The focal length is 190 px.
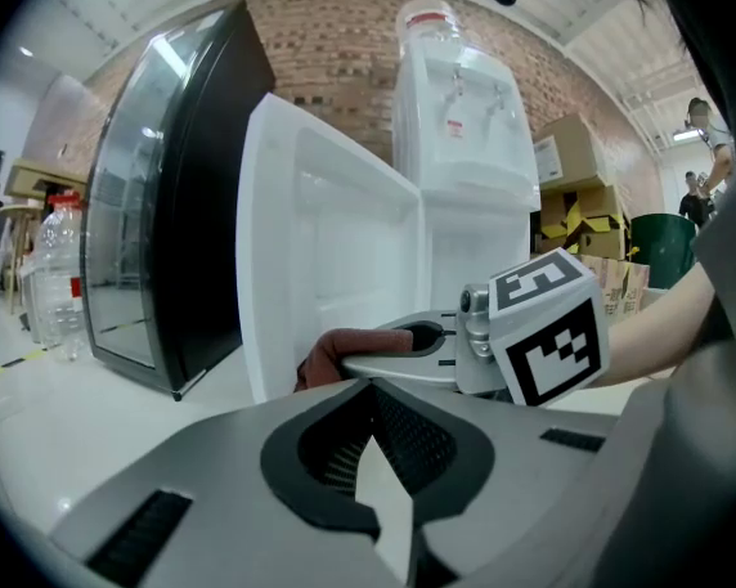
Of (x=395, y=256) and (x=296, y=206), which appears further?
(x=395, y=256)

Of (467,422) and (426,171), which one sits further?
(426,171)

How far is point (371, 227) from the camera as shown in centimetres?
27.6

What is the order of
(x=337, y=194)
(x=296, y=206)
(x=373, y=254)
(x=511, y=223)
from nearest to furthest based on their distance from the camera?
(x=296, y=206) < (x=337, y=194) < (x=373, y=254) < (x=511, y=223)

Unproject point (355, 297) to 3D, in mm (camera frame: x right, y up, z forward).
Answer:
(-17, -5, 266)

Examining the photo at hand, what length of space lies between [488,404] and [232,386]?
0.461 m

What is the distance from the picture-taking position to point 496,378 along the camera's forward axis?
0.098m

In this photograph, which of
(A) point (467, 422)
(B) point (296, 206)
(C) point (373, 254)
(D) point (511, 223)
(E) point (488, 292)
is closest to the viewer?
(A) point (467, 422)

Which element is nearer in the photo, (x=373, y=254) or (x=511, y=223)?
(x=373, y=254)

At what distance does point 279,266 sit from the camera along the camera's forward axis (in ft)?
0.510

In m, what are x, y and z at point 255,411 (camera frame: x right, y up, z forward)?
(-0.049, -0.051, 0.071)

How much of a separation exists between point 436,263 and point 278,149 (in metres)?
0.494

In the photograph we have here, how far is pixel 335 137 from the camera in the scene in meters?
0.154

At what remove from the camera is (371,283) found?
0.948 ft

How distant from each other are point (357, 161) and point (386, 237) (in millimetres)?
135

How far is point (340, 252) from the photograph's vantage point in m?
0.235

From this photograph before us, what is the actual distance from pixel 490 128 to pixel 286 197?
497 millimetres

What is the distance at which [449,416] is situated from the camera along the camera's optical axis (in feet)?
0.212

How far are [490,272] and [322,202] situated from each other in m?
0.494

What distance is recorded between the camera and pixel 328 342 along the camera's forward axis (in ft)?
0.557

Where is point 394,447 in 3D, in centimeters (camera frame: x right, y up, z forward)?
(1.3, -7.9, 8.6)

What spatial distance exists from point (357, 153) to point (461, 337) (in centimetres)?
20.8

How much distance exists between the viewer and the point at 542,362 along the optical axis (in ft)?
0.247
